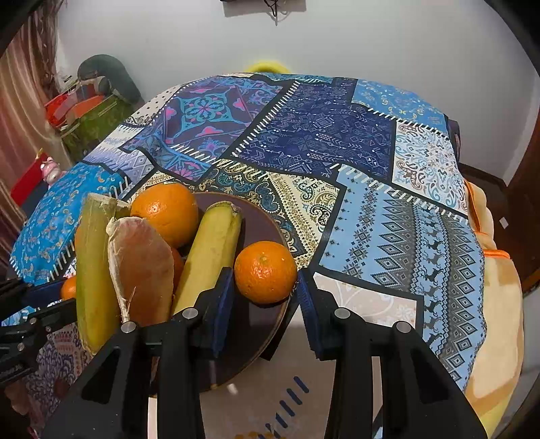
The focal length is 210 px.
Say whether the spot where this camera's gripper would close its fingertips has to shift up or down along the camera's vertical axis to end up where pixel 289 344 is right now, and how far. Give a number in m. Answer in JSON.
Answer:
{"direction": "down", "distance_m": 0.041}

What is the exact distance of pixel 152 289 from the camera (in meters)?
0.088

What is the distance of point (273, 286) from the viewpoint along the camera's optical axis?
11.2 cm

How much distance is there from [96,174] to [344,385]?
35.8 centimetres

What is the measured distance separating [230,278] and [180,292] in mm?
34

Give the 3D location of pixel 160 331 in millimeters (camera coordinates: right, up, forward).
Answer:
(-41, -43, 68)

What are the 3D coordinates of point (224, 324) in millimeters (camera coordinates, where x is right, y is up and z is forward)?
(-17, -44, 83)

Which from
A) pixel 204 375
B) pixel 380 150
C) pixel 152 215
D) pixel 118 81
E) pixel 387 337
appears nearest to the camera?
pixel 387 337

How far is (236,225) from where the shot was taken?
160 millimetres

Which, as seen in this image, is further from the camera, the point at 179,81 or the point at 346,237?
the point at 179,81

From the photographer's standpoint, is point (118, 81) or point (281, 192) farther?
point (118, 81)

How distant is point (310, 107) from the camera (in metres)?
0.305

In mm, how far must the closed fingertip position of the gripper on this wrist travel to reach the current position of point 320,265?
56

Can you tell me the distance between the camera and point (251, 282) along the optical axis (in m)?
0.114

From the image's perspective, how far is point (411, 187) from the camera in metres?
0.206

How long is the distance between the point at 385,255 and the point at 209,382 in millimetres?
163

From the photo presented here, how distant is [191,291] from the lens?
11.2 centimetres

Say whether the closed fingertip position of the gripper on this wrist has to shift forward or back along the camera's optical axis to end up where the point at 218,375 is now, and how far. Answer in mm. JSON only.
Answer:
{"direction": "back", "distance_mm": 37}

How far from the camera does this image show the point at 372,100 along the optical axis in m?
0.280

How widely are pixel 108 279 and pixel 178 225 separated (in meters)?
0.070

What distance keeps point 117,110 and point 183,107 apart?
124.6cm

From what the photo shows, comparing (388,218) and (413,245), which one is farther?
(388,218)

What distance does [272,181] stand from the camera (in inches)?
9.09

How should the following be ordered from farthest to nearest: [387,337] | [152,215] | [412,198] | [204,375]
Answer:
[412,198] > [152,215] > [204,375] > [387,337]

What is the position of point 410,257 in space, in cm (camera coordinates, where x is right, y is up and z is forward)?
(12.8, -3.0, 14.8)

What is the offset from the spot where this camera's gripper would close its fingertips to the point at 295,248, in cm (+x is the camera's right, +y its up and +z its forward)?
(2.6, 1.5, 4.8)
